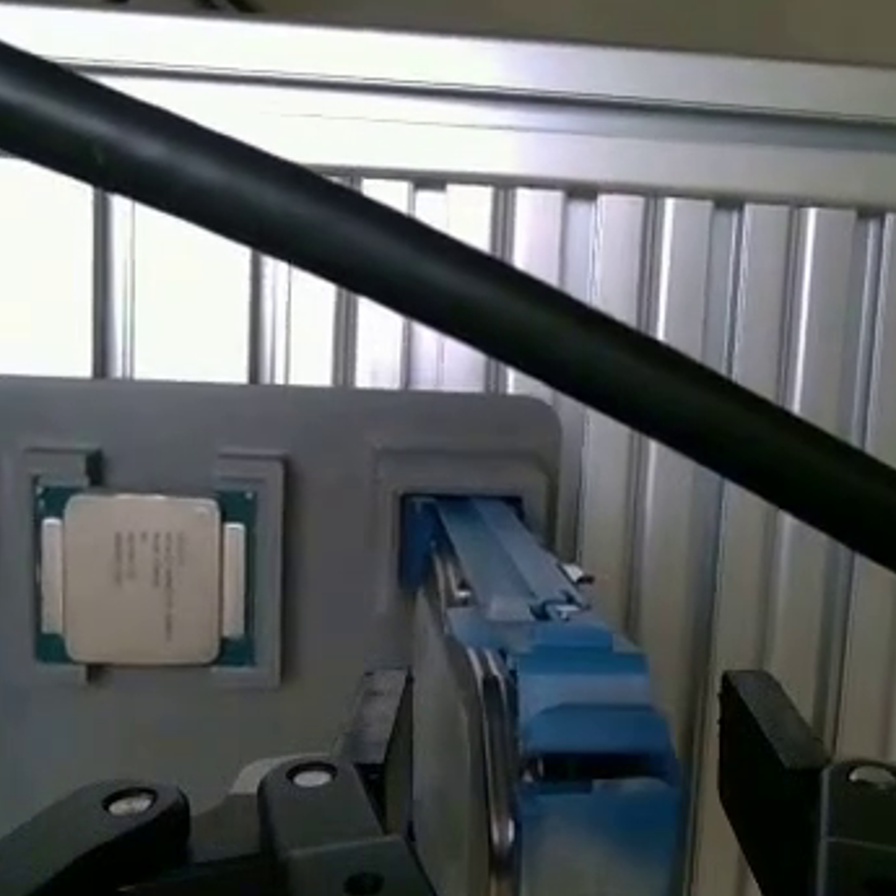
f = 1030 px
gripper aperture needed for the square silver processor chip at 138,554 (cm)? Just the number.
3.7
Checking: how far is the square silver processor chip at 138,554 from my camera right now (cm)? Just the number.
24.6
